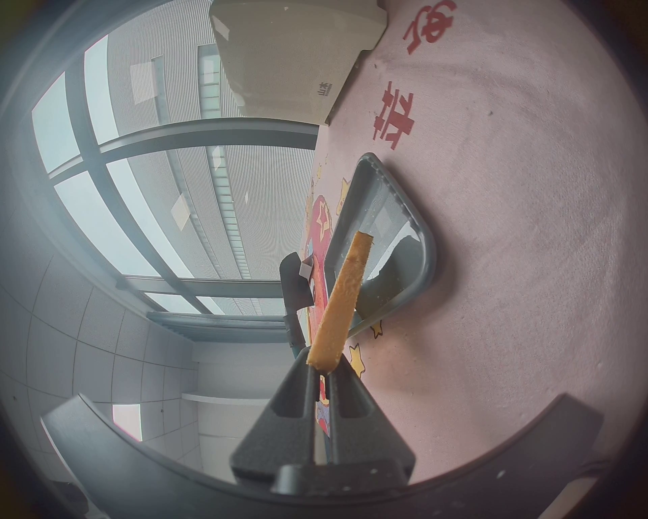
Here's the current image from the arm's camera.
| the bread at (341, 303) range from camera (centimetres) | 7.5 |
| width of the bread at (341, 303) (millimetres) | 12 |
